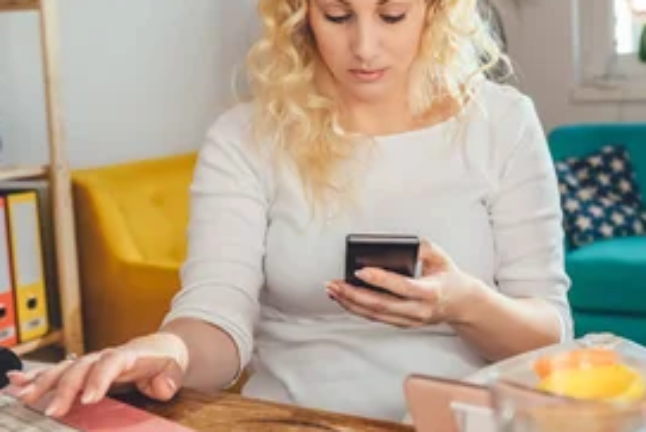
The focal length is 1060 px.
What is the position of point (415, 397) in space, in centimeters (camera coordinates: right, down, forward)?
(7, 14, 83)

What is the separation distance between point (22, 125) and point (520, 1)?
1.97 meters

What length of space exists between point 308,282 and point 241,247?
10 centimetres

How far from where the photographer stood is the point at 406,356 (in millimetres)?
1401

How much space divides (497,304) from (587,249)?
6.34ft

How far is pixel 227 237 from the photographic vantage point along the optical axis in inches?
55.8

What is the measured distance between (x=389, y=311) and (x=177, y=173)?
77.8 inches

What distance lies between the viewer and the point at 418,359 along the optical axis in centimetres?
140

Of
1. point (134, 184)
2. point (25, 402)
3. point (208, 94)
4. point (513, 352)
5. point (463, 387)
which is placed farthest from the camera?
point (208, 94)

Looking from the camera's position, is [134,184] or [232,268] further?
[134,184]

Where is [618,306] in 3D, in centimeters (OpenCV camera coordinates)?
(84, 26, 297)

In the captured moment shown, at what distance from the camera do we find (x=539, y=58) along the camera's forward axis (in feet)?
13.1

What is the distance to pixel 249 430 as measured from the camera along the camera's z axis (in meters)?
0.97

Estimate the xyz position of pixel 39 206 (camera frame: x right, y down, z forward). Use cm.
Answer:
(-69, -3, 275)

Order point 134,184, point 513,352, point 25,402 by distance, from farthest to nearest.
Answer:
point 134,184 > point 513,352 > point 25,402

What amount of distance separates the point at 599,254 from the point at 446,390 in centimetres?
233

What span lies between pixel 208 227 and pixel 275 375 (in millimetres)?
219

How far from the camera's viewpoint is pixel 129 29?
10.3 ft

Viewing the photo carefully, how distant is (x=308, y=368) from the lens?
143cm

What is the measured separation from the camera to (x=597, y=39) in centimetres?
393

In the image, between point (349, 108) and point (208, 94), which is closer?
point (349, 108)

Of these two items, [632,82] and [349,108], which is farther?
[632,82]

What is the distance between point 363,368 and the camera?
141 cm
